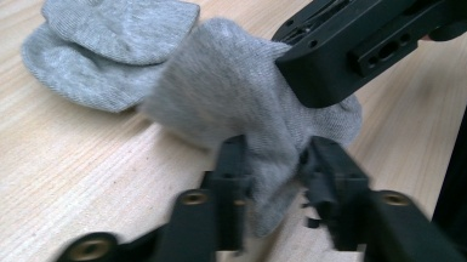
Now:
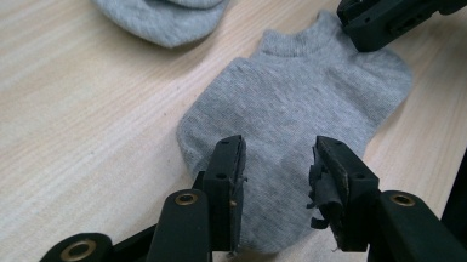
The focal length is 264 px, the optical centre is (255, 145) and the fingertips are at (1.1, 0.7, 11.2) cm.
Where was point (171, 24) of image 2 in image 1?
[117, 89]
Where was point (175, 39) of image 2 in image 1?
[121, 104]
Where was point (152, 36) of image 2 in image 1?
[96, 105]
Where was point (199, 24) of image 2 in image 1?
[150, 82]
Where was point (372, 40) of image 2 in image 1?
[328, 83]
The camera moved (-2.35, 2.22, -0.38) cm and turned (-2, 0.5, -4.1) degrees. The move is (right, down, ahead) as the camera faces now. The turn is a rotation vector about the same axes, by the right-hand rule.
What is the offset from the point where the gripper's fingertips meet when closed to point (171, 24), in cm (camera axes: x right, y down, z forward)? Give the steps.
In image 1: (117, 89)
Lens distortion: small
Corrected for the turn = (117, 89) rotated by (2, -0.5, 4.1) degrees = (118, 69)
Disparity in x = 118 - 171 = -53 px
Pixels from centre = 118 - 255 = -137 px
Depth = (focal length * move right - pixels from centre * move ahead) / disparity = (264 * (-2.35) - (-137) * (-0.38)) / (-53) = (-620.4 - 52.06) / (-53) = -672.46 / (-53) = 12.7 cm
Right of the camera = (x - centre x) * depth / focal length = (171 - 255) * 12.7 / 264 = -4.0 cm
Down from the camera = (y - centre y) * depth / focal length = (24 - 145) * 12.7 / 264 = -5.8 cm
From the fingertips = (right, down, depth) - fingertips = (-4.0, -5.8, 12.7) - (1.1, 0.7, 11.2) = (-5.1, -6.5, 1.5) cm
Between the fingers? no
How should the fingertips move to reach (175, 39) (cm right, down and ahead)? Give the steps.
In image 1: (121, 104)
Lens distortion: small
Corrected for the turn = (121, 104) rotated by (2, -0.5, 4.1) degrees = (121, 85)
Disparity in x = 121 - 175 = -54 px
Pixels from centre = 121 - 255 = -134 px
Depth = (focal length * move right - pixels from centre * move ahead) / disparity = (264 * (-2.35) - (-134) * (-0.38)) / (-54) = (-620.4 - 50.92) / (-54) = -671.32 / (-54) = 12.4 cm
Right of the camera = (x - centre x) * depth / focal length = (175 - 255) * 12.4 / 264 = -3.8 cm
Down from the camera = (y - centre y) * depth / focal length = (39 - 145) * 12.4 / 264 = -5.0 cm
From the fingertips = (right, down, depth) - fingertips = (-3.8, -5.0, 12.4) - (1.1, 0.7, 11.2) = (-4.9, -5.7, 1.2) cm
Between the fingers? no
